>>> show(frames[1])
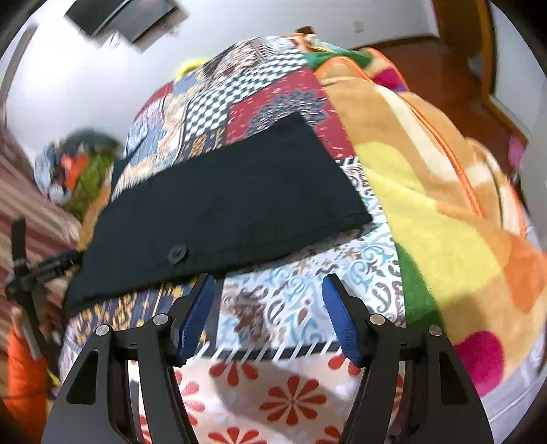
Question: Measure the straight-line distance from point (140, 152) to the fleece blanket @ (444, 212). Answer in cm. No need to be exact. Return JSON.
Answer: {"answer_cm": 53}

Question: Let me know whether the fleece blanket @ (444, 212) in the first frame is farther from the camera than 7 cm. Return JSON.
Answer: {"answer": true}

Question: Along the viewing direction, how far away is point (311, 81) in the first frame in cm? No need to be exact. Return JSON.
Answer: {"answer_cm": 26}

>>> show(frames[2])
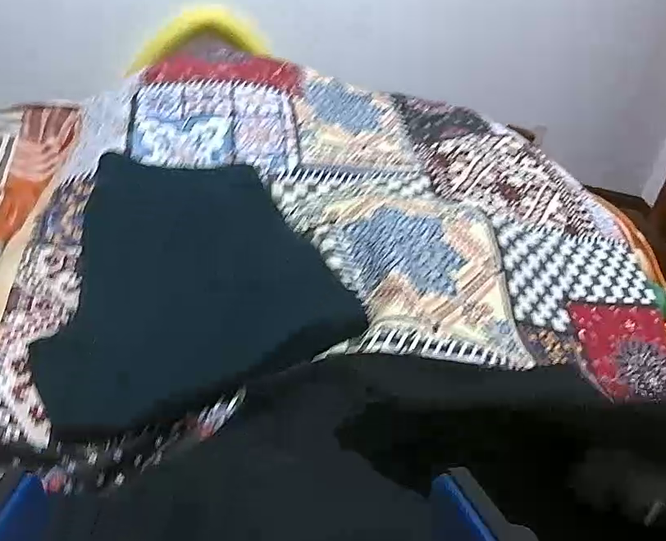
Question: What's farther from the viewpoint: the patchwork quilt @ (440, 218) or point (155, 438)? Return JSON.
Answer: {"answer": "patchwork quilt @ (440, 218)"}

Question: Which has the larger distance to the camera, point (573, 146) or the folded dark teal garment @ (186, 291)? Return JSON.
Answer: {"answer": "point (573, 146)"}

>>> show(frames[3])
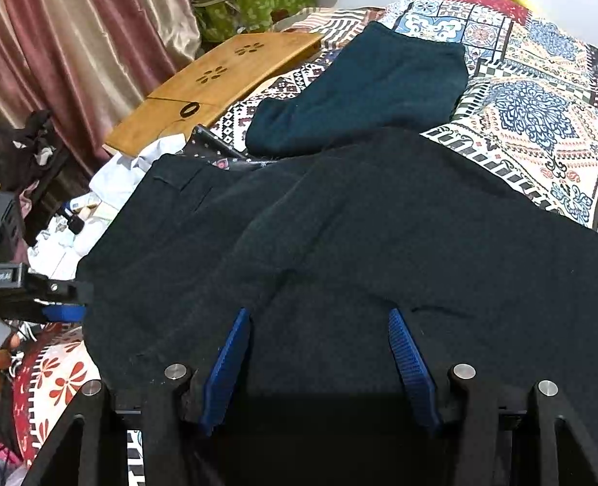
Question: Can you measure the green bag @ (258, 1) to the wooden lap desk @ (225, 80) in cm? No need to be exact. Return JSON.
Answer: {"answer_cm": 89}

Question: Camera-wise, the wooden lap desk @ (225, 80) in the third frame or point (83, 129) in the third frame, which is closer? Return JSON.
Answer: {"answer": "wooden lap desk @ (225, 80) in the third frame"}

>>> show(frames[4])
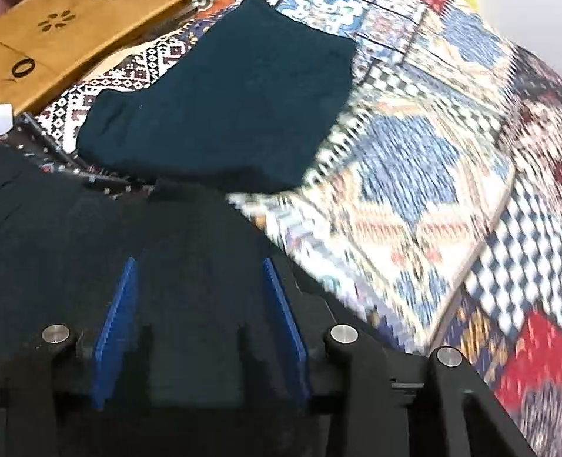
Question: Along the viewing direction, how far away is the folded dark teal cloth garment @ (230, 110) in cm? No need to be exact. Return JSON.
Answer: {"answer_cm": 36}

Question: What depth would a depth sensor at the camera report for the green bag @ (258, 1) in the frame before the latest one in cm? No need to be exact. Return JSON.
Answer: {"answer_cm": 104}

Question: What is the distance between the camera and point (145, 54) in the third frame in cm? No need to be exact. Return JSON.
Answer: {"answer_cm": 117}

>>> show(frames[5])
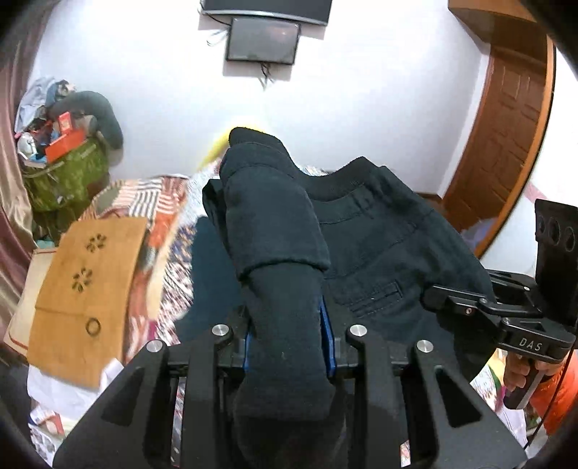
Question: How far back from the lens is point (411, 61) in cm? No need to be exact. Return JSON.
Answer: {"answer_cm": 111}

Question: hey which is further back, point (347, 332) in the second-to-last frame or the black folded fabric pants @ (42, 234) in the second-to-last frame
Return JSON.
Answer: {"answer": "black folded fabric pants @ (42, 234) in the second-to-last frame"}

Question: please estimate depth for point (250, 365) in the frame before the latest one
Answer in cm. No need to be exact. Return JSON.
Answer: {"answer_cm": 18}

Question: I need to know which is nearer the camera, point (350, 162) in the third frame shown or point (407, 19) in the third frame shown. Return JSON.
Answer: {"answer": "point (350, 162) in the third frame shown"}

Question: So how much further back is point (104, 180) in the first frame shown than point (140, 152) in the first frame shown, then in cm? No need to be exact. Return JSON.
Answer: {"answer_cm": 57}

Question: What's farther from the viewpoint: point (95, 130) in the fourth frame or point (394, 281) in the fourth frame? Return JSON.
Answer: {"answer": "point (95, 130) in the fourth frame"}

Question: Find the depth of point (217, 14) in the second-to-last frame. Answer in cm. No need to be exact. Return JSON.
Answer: {"answer_cm": 51}

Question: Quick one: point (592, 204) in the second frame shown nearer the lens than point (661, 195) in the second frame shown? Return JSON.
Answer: {"answer": true}

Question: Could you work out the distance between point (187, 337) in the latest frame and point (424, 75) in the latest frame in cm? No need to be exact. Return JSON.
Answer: {"answer_cm": 210}

